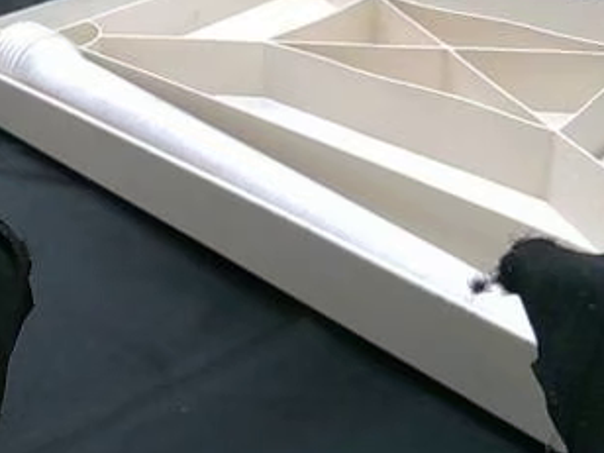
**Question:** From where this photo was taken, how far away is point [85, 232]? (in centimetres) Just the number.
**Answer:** 32

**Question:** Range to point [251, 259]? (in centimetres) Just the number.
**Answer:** 29

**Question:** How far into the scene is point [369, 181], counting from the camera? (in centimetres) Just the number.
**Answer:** 30

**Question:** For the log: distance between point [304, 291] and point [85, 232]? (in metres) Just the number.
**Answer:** 0.10

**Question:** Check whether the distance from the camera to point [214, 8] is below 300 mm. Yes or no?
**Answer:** no

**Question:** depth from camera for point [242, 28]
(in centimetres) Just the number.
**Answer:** 50

